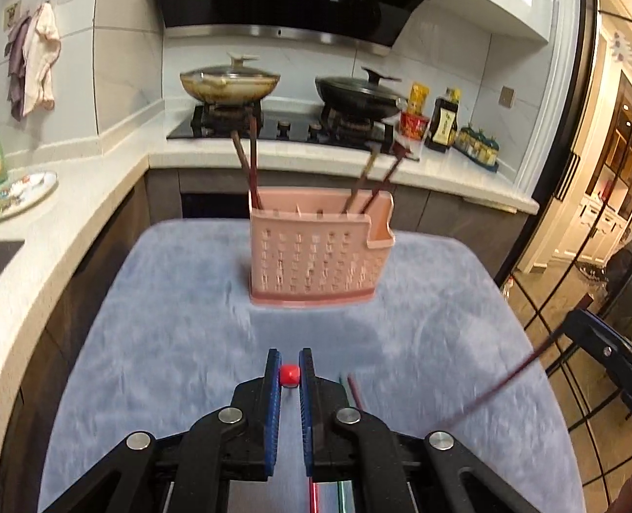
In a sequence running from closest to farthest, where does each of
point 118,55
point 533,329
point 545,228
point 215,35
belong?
point 118,55
point 215,35
point 533,329
point 545,228

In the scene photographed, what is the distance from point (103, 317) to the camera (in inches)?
13.13

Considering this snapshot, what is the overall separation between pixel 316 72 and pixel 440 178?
70.2 centimetres

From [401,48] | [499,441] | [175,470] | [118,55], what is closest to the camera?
[175,470]

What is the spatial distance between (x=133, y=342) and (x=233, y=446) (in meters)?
0.33

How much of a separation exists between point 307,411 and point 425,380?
313 millimetres

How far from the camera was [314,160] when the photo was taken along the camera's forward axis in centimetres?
73.6

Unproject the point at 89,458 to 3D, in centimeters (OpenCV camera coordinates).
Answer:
(-22.9, 20.4, 18.7)

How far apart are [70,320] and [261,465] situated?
0.47 m

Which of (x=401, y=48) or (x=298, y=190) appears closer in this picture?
(x=298, y=190)

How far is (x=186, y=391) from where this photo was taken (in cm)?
28.4

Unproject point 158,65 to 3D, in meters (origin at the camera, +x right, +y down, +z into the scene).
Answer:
(-0.602, -0.785, 0.904)

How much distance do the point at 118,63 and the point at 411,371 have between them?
1.00 m

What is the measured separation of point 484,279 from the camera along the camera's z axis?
0.54 metres

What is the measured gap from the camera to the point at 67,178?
493 mm

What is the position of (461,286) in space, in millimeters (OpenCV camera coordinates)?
(271, 50, 509)

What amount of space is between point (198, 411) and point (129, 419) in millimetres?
80

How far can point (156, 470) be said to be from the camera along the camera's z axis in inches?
2.17

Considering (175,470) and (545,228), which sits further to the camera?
(545,228)

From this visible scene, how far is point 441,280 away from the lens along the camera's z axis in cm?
51.1

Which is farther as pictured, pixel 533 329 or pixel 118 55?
pixel 533 329

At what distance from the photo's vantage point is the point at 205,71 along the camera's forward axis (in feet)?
2.41

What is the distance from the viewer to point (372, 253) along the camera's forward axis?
15.24 inches
